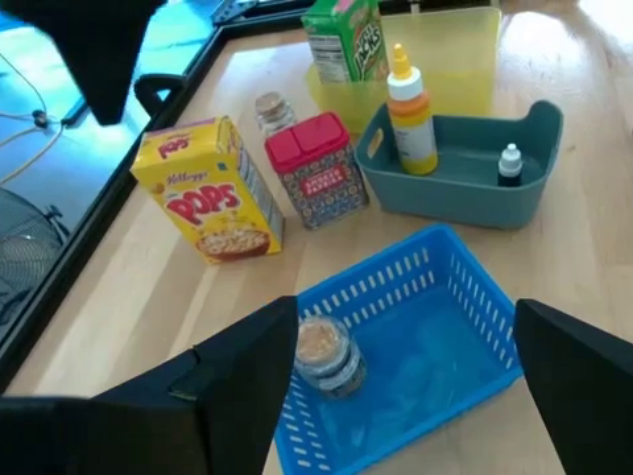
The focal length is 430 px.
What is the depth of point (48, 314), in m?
0.397
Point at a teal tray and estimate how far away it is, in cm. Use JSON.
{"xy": [467, 164], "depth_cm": 39.5}
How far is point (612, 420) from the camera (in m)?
0.070
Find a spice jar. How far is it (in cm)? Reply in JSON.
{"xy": [325, 355], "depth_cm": 25.2}
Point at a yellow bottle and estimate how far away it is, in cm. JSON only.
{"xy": [410, 120], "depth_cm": 35.2}
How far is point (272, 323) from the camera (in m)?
0.087
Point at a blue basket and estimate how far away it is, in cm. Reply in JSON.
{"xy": [401, 331], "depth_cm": 30.9}
